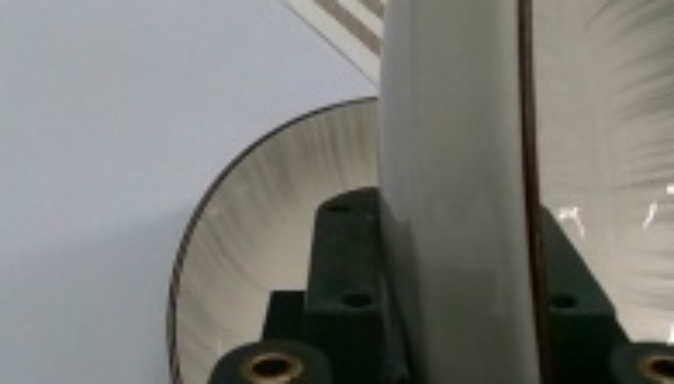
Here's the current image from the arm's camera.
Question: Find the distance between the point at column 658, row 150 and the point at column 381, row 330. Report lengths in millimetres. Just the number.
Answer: 159

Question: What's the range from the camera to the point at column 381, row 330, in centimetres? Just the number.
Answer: 7.9

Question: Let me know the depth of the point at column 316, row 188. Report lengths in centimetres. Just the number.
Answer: 22.8

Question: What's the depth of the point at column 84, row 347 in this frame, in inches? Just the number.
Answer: 8.0

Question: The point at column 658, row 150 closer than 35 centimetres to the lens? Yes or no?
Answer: Yes.

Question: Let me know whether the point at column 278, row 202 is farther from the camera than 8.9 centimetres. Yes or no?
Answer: Yes.

